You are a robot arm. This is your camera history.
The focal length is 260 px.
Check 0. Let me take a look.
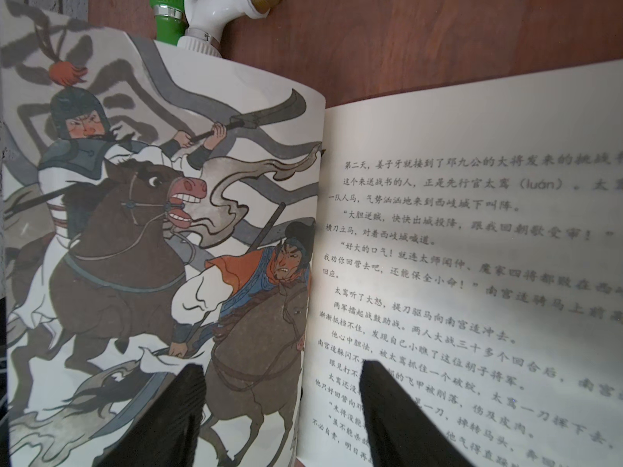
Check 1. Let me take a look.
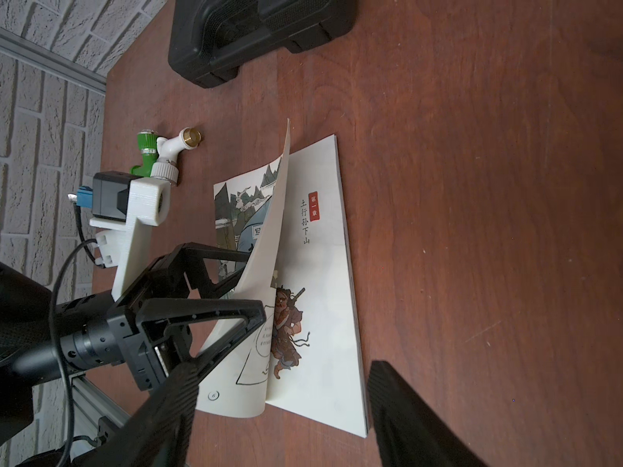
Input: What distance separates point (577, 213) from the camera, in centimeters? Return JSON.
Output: {"value_cm": 16}
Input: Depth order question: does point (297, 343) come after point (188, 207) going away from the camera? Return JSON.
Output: {"value": false}
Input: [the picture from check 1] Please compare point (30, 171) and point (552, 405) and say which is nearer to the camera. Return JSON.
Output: {"value": "point (552, 405)"}
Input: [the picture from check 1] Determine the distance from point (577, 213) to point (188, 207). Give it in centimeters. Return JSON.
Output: {"value_cm": 39}
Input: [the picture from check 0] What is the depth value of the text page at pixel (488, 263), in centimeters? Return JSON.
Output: {"value_cm": 13}
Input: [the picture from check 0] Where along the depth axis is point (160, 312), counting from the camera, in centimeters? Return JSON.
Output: {"value_cm": 12}
